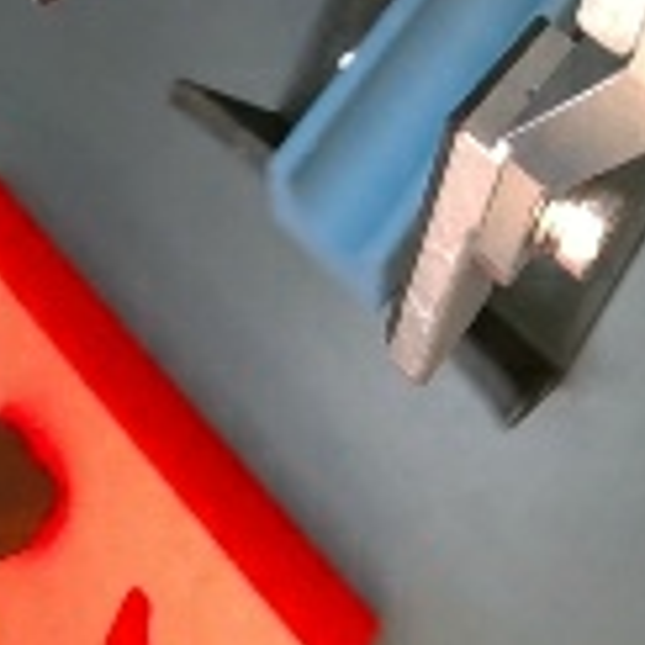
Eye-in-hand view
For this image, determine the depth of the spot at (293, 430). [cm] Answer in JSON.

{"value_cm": 31.5}

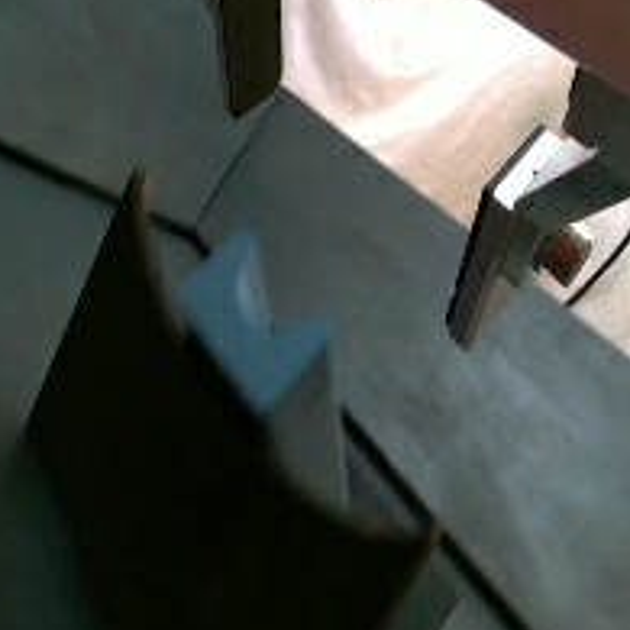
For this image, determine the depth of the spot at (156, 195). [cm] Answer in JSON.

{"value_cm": 42.4}

